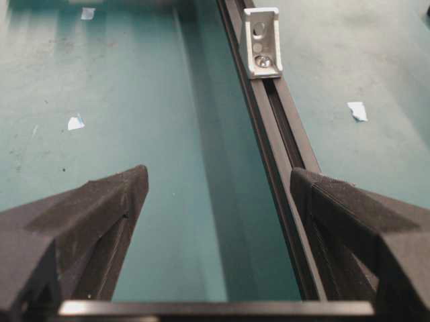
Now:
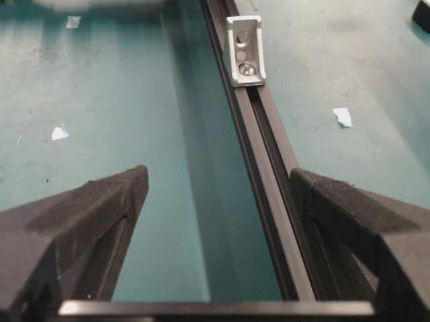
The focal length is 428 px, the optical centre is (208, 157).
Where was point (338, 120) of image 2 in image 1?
[353, 114]
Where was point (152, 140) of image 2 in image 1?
[168, 131]
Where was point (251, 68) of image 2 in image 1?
[268, 60]
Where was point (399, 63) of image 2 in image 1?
[414, 58]
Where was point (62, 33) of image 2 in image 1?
[76, 23]
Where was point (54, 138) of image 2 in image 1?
[70, 128]
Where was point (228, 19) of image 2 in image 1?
[246, 10]
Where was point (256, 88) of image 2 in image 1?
[272, 80]
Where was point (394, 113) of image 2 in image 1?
[410, 108]
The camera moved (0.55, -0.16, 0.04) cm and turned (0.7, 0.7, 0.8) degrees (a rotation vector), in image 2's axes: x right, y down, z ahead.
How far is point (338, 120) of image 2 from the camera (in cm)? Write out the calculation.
Same point in image 1: (353, 114)
Lens distortion: small
Without the rotation = (353, 114) rotated by (-0.7, -0.7, -0.8) degrees = (346, 117)
Parallax in x = 346 - 338 = 8 px, too small to triangulate
Estimated depth: about 27.5 cm
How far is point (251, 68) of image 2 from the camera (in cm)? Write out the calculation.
Same point in image 1: (268, 60)
Lens distortion: small
Without the rotation = (268, 60) rotated by (-0.7, -0.7, -0.8) degrees = (261, 65)
Parallax in x = 261 - 251 = 10 px
Pixels from centre = 261 - 208 = 53 px
Depth = (focal length * move right - pixels from centre * move ahead) / parallax = (428 * 0.55 - 53 * 0.04) / 10 = (235.4 - 2.12) / 10 = 233.28 / 10 = 23.3 cm
